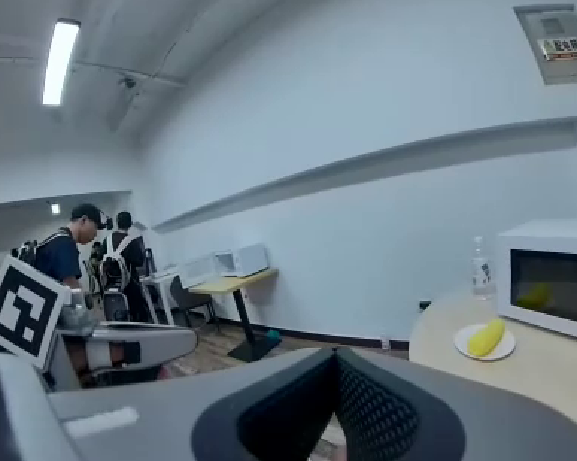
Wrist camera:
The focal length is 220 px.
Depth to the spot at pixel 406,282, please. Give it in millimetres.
1386 mm.
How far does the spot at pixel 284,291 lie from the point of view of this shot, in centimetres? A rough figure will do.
212 cm.
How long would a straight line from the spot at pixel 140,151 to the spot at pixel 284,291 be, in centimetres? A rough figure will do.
361 cm.
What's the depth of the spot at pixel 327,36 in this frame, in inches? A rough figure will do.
54 in.
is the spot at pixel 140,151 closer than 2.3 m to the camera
No.
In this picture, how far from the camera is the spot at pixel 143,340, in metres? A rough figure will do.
0.19 m.
